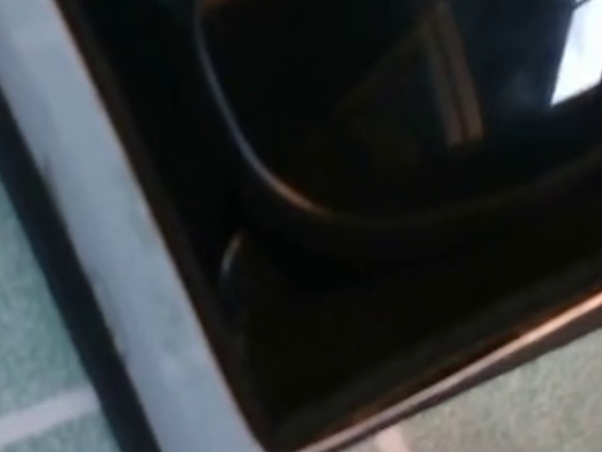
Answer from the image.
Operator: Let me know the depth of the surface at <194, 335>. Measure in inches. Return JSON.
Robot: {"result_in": 3.9}
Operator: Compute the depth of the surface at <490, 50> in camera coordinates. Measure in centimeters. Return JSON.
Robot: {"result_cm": 11.6}
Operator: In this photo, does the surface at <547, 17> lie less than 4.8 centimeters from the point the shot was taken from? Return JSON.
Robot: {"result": false}
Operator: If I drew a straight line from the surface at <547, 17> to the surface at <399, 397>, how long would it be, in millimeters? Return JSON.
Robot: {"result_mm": 41}
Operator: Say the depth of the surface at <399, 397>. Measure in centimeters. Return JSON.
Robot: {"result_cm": 10.0}
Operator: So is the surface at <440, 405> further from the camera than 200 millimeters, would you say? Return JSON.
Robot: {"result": false}
